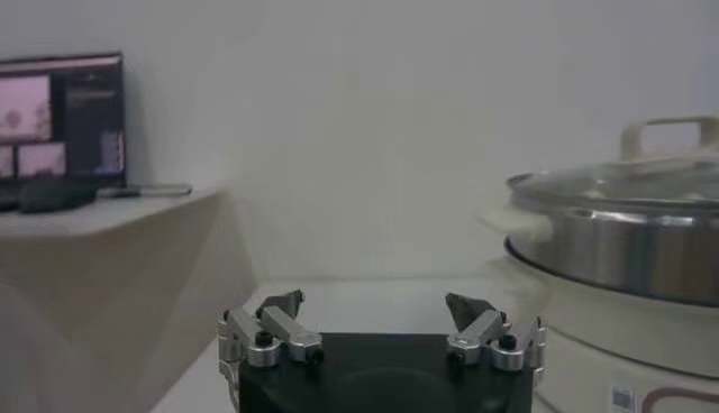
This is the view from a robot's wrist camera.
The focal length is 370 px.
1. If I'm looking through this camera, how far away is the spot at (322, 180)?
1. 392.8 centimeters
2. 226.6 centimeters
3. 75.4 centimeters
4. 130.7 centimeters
3. 75.4 centimeters
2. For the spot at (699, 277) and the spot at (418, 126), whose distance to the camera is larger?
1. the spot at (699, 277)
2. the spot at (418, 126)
2. the spot at (418, 126)
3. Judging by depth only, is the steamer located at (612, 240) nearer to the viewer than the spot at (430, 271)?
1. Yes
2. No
1. Yes
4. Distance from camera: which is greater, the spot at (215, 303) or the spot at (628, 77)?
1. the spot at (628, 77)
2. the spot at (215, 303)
2. the spot at (215, 303)
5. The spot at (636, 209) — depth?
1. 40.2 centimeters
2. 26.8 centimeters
2. 26.8 centimeters
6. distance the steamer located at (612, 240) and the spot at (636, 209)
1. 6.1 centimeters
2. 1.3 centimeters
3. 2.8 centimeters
3. 2.8 centimeters
